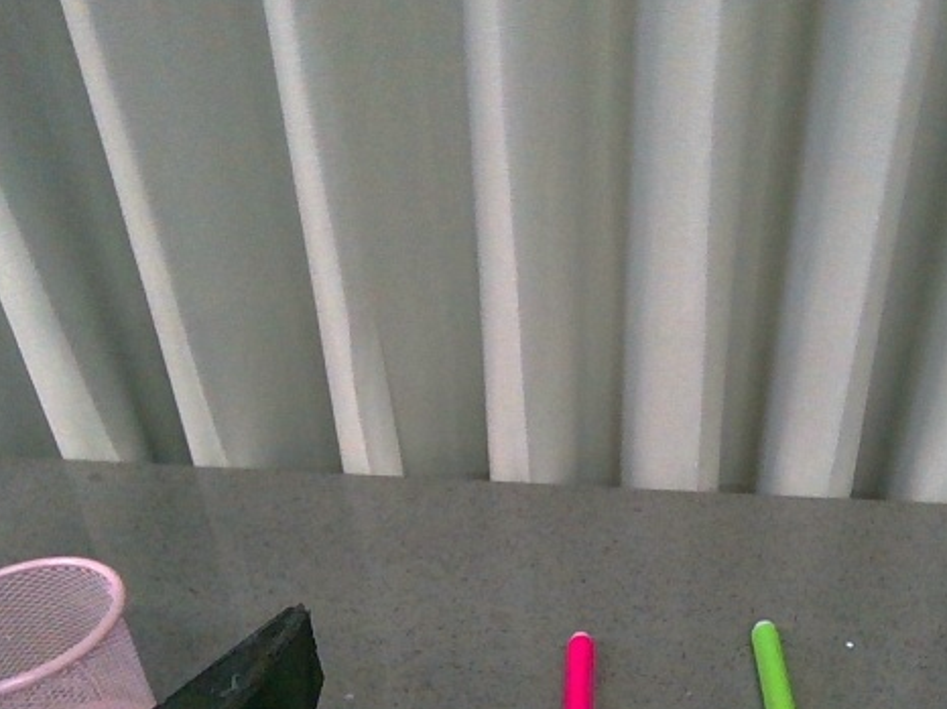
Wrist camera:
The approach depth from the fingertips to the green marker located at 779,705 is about 9.1 inches.
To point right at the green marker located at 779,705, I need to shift 4.1 inches to the right and 10.4 inches down.
